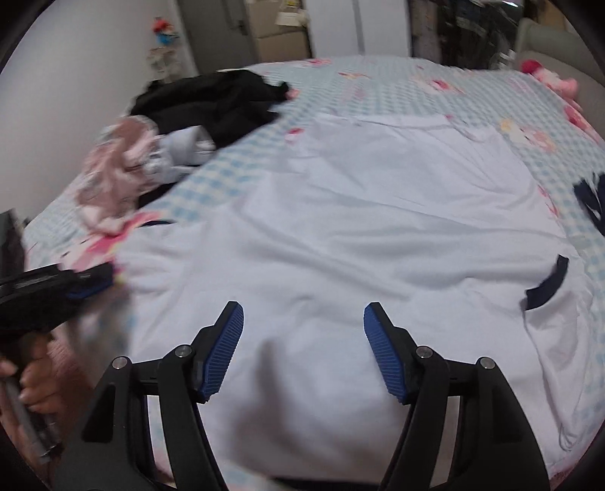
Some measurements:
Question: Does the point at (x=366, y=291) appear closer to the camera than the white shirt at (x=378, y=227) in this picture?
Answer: Yes

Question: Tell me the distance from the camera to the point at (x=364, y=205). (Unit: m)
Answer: 0.22

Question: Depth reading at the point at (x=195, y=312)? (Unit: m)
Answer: 0.17

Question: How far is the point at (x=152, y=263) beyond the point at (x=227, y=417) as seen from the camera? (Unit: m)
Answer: 0.09

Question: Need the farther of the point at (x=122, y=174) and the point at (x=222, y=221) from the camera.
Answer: point at (x=122, y=174)

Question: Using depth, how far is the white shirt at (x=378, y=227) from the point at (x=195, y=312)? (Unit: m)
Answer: 0.17

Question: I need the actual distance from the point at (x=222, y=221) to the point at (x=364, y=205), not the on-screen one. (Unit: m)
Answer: 0.14

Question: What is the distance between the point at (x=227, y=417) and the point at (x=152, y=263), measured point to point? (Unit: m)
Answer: 0.17

